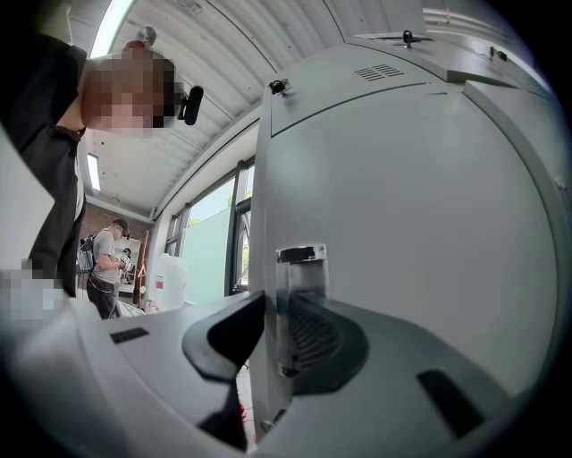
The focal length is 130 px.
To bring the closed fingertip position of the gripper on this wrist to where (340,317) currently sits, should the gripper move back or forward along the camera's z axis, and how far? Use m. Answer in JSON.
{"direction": "back", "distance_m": 0.045}

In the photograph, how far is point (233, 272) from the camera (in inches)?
45.07

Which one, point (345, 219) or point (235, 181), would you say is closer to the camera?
point (345, 219)

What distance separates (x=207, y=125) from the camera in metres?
1.357

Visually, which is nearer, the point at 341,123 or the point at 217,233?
the point at 341,123

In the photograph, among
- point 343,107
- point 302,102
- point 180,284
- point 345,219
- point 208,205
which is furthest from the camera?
point 208,205

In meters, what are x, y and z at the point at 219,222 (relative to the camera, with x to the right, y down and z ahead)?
(-0.799, -0.071, 1.604)

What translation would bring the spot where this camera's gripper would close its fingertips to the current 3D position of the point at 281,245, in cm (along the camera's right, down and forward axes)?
(0.5, -3.7, 1.6)

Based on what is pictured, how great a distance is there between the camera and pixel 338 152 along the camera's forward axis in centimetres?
12.0

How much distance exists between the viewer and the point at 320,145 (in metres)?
0.130

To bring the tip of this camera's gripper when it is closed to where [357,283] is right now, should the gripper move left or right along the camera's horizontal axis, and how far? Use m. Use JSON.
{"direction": "right", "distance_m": 0.072}

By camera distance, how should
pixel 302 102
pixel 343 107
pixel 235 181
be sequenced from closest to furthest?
pixel 343 107 → pixel 302 102 → pixel 235 181

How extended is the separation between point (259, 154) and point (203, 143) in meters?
2.099

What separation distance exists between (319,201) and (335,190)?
18 mm

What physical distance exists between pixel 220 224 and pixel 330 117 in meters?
1.680

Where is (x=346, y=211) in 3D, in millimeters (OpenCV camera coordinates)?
(53, -14, 108)

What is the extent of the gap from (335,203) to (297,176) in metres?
0.049

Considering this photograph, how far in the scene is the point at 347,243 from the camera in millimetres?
104

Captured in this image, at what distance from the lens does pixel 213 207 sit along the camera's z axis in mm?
1866

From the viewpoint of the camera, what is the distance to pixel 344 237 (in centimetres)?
10.5

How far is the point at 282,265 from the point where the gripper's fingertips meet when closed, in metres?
0.023

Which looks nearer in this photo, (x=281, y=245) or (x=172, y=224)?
(x=281, y=245)

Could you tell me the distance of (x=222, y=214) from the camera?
1.610 meters

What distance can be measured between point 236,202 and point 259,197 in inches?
52.54

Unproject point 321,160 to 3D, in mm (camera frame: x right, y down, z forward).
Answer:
(39, -68, 126)

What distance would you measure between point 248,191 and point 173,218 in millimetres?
2683

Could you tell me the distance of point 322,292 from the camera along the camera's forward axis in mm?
107
